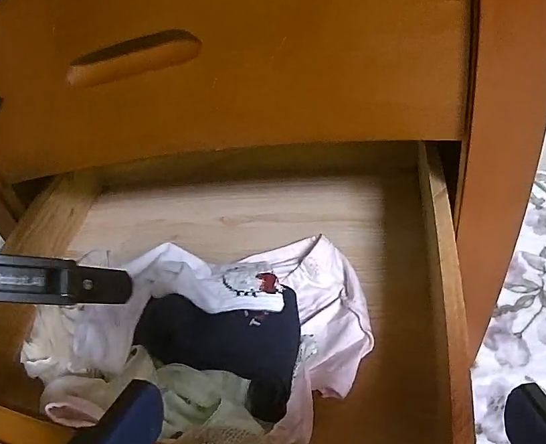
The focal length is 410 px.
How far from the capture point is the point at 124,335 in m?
0.220

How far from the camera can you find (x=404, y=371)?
22.8 cm

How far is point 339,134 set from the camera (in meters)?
0.235

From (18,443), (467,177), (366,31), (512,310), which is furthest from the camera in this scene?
(512,310)

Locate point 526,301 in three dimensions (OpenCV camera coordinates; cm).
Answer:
(29.6, 8.9, 41.0)

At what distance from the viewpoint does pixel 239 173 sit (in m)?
0.408

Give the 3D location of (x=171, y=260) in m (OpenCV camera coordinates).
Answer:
(-0.061, 0.022, 0.242)

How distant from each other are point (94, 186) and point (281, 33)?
31.9 cm

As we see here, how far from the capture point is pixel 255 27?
0.647 feet

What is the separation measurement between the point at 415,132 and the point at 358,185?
0.140 m

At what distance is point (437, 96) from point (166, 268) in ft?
0.599

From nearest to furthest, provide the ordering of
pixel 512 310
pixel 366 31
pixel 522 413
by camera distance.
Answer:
1. pixel 522 413
2. pixel 366 31
3. pixel 512 310

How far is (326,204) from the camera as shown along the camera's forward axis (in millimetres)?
353

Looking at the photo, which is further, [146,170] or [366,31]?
[146,170]

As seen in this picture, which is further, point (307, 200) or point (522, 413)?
point (307, 200)

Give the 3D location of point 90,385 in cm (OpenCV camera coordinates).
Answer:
(-10.6, 8.8, 20.3)

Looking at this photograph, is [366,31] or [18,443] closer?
[18,443]

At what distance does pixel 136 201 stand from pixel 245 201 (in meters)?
0.127

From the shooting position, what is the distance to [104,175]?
44.2 cm

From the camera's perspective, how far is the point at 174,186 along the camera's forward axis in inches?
16.51

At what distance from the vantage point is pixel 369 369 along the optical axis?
0.236 meters

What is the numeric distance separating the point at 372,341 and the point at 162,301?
128 millimetres

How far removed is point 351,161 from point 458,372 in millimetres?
248
